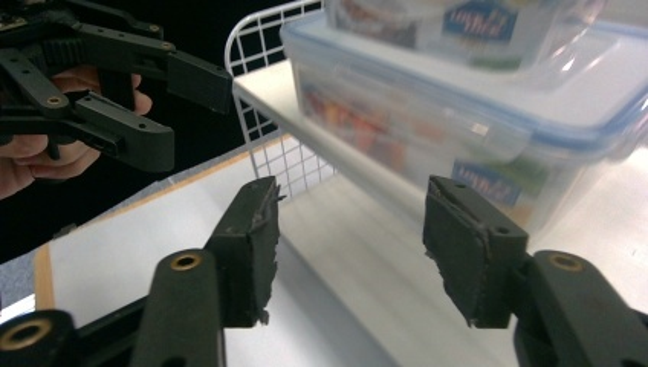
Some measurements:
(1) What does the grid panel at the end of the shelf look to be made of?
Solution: It looks like white-coated metal wire.
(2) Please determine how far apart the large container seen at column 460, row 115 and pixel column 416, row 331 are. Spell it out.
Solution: two hundred fifty-two millimetres
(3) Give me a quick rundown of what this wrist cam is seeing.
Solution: Two black gripper fingers are in the foreground, facing a white shelf with clear plastic containers stacked on it. A white wire grid stands at the end of the shelf. At the upper left, a hand is holding another black gripper-like device.
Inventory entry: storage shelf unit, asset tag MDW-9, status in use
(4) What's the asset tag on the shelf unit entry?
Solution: MDW-9
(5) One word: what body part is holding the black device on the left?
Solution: Hand
